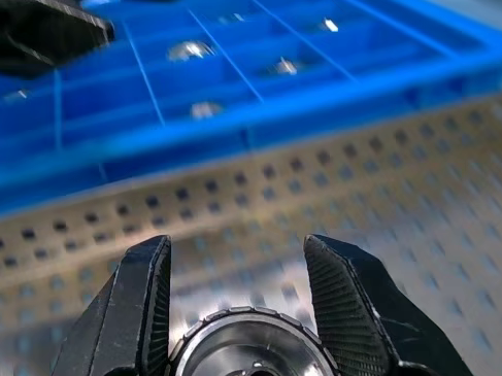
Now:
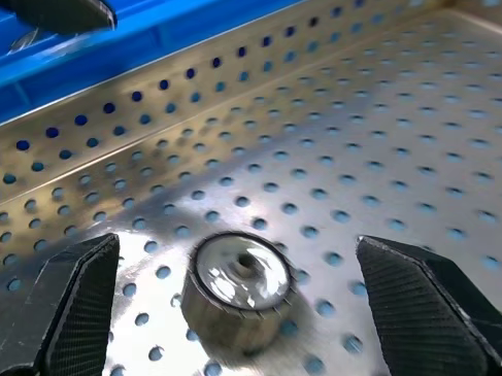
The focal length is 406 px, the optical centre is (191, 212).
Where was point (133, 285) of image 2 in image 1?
out of view
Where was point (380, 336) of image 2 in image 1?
on the gripper
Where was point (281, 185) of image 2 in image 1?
hidden
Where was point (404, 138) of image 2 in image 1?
[489, 281]
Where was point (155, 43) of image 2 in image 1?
[241, 141]
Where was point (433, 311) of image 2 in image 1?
on the gripper
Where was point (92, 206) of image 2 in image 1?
hidden
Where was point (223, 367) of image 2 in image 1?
out of view
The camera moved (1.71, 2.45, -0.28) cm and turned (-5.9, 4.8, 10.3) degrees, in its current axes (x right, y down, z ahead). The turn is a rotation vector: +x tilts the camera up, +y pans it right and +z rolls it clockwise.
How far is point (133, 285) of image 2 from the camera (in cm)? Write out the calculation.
Match in image 1: out of view, so can't triangulate
Estimated depth ≈ 16.6 cm
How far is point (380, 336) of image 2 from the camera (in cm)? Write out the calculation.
Match in image 1: it moves with the camera, so can't triangulate
Estimated depth ≈ 9.3 cm
